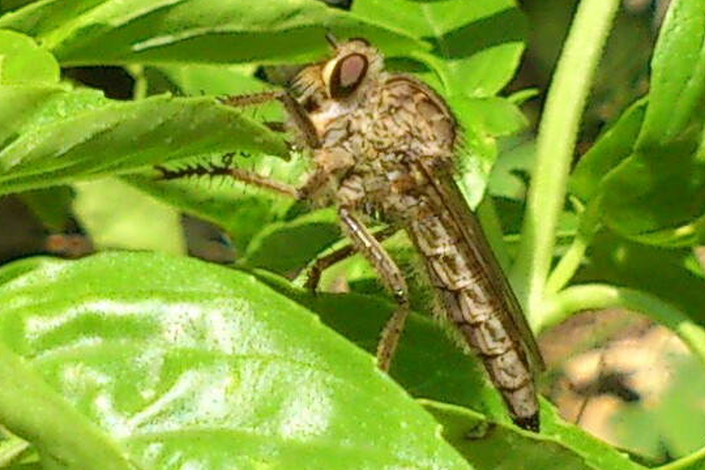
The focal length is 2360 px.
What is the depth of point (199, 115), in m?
0.112
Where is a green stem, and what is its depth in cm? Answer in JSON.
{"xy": [573, 90], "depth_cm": 14.4}
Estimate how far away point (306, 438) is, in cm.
10.5
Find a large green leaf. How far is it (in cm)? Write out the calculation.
Pixel: (171, 15)
Edges: (4, 17), (338, 25)
Apparent size = √((338 - 4)² + (25 - 17)²) = 334 px
Actual size ≈ 1.8 cm
Depth = focal length × actual size / apparent size = 2360 × 1.8 / 334 = 12.7 cm
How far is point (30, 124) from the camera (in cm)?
11.3
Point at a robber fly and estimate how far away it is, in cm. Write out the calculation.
Pixel: (398, 192)
Edges: (304, 67), (535, 427)
Apparent size = √((535 - 304)² + (427 - 67)²) = 428 px
Actual size ≈ 2.7 cm
Depth = focal length × actual size / apparent size = 2360 × 2.7 / 428 = 14.9 cm
